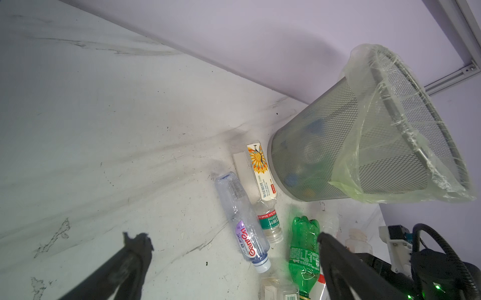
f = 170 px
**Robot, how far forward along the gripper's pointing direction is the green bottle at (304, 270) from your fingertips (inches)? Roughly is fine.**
5 in.

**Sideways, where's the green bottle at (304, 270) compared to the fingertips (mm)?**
Right by 137 mm.

